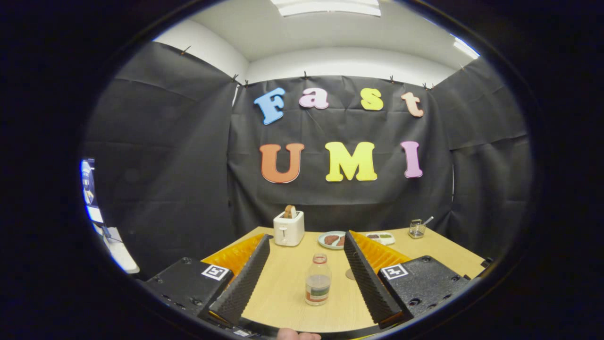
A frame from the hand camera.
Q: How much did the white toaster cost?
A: The photo doesn't show what the toaster cost.
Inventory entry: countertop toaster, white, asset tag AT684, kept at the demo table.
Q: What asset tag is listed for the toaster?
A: AT684
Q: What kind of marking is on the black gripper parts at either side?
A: Black-and-white square markers
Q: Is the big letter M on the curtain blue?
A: No, the letter M is yellow.
Q: Looking at this photo, is the spot at [429, 220] or the wooden table at [288, 288] farther from where the picture was taken? Tell me briefly.
A: Farther: the spot at [429, 220]
Q: What is the depth value of the spot at [381, 237]? Answer in a sentence.
A: It's about 73.9 cm away.
